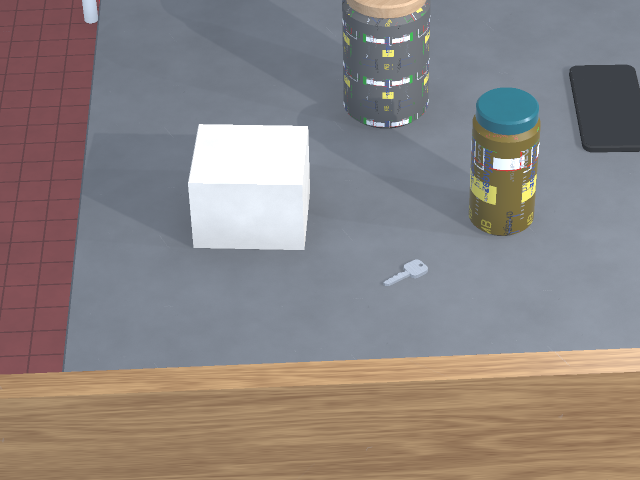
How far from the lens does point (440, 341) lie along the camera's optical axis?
1.56 m

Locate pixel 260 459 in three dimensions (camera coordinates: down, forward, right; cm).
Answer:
(13.4, 108.6, -3.6)

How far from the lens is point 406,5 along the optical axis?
171.0 centimetres

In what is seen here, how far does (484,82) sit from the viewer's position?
6.101 ft

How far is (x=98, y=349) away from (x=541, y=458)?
1.881ft

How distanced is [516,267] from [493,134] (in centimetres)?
12.8

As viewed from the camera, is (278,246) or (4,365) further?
(4,365)

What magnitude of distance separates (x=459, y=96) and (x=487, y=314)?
13.08 inches

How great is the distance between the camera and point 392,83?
69.24 inches

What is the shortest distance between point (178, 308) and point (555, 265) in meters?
0.35

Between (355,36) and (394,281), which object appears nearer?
(394,281)

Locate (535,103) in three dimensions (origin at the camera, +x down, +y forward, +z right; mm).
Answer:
(-123, 1602, 193)

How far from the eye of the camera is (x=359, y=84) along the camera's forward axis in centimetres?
177.1

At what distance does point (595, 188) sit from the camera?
5.646 feet

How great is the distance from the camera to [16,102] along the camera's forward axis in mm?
3427

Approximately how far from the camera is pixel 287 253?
1.66 metres

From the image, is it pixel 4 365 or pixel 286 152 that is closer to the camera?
pixel 286 152
